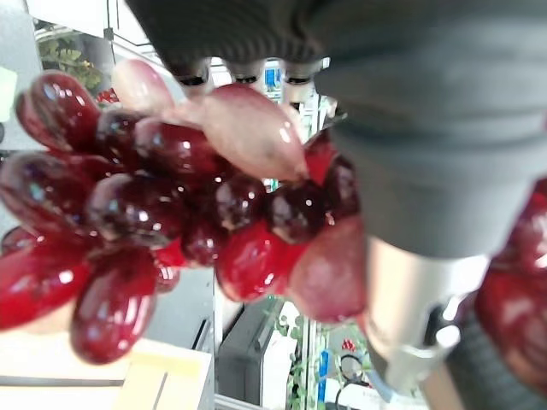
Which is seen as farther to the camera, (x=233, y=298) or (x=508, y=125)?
(x=233, y=298)

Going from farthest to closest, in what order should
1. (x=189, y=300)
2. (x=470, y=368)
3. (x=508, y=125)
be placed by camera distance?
(x=189, y=300) → (x=470, y=368) → (x=508, y=125)

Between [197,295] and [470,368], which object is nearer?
[470,368]

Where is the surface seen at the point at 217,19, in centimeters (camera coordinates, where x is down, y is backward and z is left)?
(-4.5, -6.2, 1.4)

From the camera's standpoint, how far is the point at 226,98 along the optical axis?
9.8 centimetres

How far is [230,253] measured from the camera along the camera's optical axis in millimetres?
100

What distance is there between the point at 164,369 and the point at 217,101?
467mm

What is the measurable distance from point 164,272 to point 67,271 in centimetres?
3.3

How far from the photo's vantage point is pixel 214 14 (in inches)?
2.39

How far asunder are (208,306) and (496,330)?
29.12 inches

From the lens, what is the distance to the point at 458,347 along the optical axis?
0.293ft

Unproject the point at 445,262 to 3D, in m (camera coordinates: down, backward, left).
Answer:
(0.009, -0.056, -0.035)

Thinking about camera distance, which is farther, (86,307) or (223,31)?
(86,307)

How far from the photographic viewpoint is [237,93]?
9.9 centimetres

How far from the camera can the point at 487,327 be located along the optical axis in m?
0.089

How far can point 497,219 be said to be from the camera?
51 millimetres

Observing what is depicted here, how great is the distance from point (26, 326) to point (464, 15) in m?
0.136

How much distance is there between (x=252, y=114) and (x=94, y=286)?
0.081 meters

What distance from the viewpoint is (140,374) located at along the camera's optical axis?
44.6cm

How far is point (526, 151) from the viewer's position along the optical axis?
0.045 meters

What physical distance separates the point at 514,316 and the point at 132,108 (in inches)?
6.23

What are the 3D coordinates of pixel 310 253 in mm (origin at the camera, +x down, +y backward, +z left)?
(12, -96, -11)

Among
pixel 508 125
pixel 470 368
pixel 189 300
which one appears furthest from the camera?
pixel 189 300
